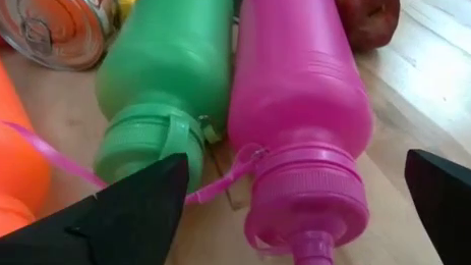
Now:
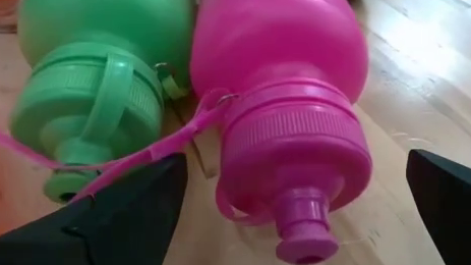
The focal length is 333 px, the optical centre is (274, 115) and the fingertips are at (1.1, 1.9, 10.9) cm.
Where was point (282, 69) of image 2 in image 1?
[302, 133]
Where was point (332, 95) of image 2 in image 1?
[340, 157]
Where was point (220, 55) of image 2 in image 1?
[253, 118]
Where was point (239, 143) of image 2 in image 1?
[267, 192]
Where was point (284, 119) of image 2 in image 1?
[302, 178]
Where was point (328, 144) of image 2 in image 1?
[335, 200]
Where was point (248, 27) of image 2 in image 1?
[276, 97]
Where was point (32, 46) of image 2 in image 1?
[108, 102]
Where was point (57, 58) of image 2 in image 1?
[130, 115]
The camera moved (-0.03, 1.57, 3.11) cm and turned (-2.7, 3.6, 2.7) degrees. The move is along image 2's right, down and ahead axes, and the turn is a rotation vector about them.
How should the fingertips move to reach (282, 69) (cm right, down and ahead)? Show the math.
Same point in image 1: (302, 133)
Lens distortion: small
With the camera's turn undone = (302, 133) rotated by (2.7, -3.6, -2.7) degrees = (281, 116)
Disparity in y = 116 - 69 = 47 px
Pixels from centre = 116 - 115 = 1 px
Depth = (focal length · move down - pixels from centre · move ahead) / disparity = (333 · 1.57 - 1 · 3.11) / 47 = (522.81 - 3.11) / 47 = 519.7 / 47 = 11.1 cm
Right of the camera = (x - centre x) · depth / focal length = (282 - 274) · 11.1 / 333 = 0.3 cm
Down from the camera = (y - centre y) · depth / focal length = (69 - 115) · 11.1 / 333 = -1.5 cm
Offset = (right, down, depth) - fingertips = (0.3, -1.5, 11.1) - (1.1, 1.9, 10.9) = (-0.8, -3.4, 0.2) cm
Would closing now pinch that exact spot? no
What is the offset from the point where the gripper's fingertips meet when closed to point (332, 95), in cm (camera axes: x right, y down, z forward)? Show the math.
Same point in image 1: (340, 157)
Lens distortion: small
With the camera's turn undone = (340, 157) rotated by (2.7, -3.6, -2.7) degrees = (320, 138)
Disparity in y = 138 - 95 = 43 px
Pixels from centre = 138 - 115 = 23 px
Depth = (focal length · move down - pixels from centre · move ahead) / disparity = (333 · 1.57 - 23 · 3.11) / 43 = (522.81 - 71.53) / 43 = 451.28 / 43 = 10.5 cm
Right of the camera = (x - centre x) · depth / focal length = (332 - 274) · 10.5 / 333 = 1.8 cm
Down from the camera = (y - centre y) · depth / focal length = (95 - 115) · 10.5 / 333 = -0.6 cm
Offset = (right, down, depth) - fingertips = (1.8, -0.6, 10.5) - (1.1, 1.9, 10.9) = (0.7, -2.5, -0.4) cm
Would closing now pinch that exact spot? no
